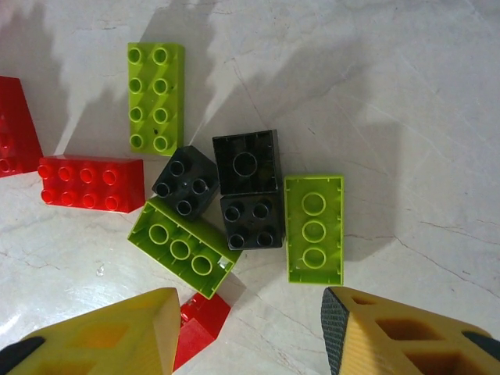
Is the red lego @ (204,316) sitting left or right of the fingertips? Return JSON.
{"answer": "left"}
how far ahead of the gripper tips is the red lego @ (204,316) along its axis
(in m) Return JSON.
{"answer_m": 0.065}
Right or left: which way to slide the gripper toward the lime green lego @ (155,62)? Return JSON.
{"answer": "left"}
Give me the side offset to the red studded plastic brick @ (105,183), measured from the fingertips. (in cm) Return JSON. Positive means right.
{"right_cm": -8.8}
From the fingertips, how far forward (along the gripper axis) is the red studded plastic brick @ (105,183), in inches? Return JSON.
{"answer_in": 4.0}
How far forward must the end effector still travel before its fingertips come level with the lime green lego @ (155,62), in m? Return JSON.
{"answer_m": 0.118}
